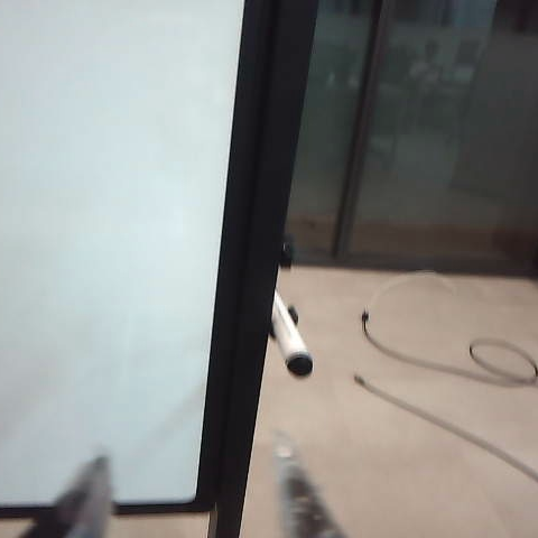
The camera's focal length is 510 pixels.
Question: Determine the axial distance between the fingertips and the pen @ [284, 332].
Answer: About 18.4cm along the axis.

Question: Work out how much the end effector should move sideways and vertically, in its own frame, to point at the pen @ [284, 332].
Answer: The gripper should go 3.0cm to the right and 11.6cm down.

